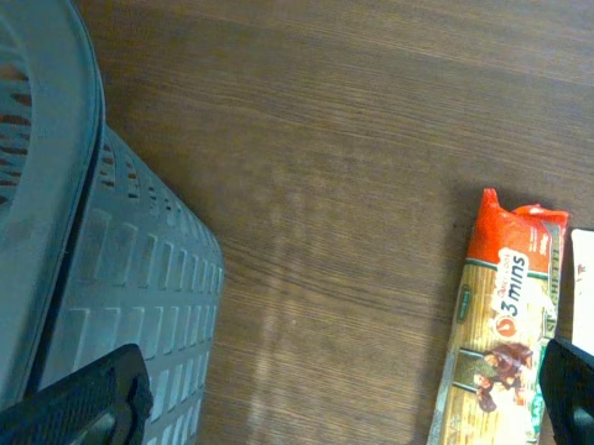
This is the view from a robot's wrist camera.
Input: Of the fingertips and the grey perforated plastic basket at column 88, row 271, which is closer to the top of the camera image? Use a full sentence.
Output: The grey perforated plastic basket at column 88, row 271 is nearer the top of the camera image than the fingertips.
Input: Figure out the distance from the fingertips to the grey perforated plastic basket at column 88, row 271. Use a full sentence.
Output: From the end effector fingertips to the grey perforated plastic basket at column 88, row 271 it is 111 mm.
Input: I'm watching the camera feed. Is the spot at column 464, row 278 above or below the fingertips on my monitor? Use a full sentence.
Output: The spot at column 464, row 278 appears above the fingertips in the image.
